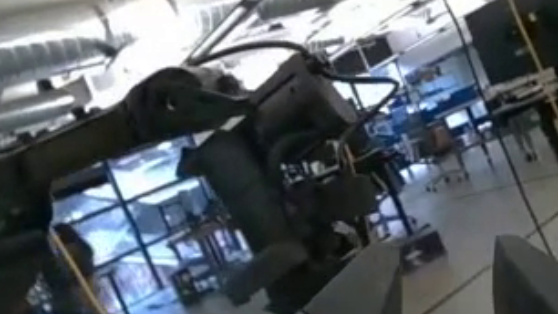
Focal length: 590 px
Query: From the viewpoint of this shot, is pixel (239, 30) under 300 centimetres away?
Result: no
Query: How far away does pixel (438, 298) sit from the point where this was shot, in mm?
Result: 3985 millimetres, roughly.
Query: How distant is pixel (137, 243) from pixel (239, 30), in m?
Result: ~2.16 metres
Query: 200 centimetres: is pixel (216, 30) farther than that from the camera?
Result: yes
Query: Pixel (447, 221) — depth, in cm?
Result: Close to 558 centimetres.
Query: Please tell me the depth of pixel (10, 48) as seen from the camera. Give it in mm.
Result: I'd say 4852 millimetres.
